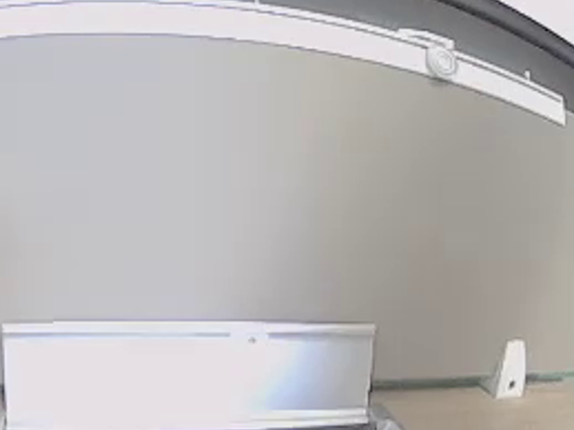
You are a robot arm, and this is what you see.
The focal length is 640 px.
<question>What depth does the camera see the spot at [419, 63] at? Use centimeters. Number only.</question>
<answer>52</answer>
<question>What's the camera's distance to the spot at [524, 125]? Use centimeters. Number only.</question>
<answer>56</answer>
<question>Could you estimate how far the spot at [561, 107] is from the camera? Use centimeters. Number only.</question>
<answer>58</answer>
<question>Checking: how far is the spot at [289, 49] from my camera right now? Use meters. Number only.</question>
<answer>0.48</answer>
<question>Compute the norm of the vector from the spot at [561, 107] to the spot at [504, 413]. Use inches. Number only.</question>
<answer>13</answer>
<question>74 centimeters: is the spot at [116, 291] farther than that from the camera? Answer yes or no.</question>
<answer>No</answer>
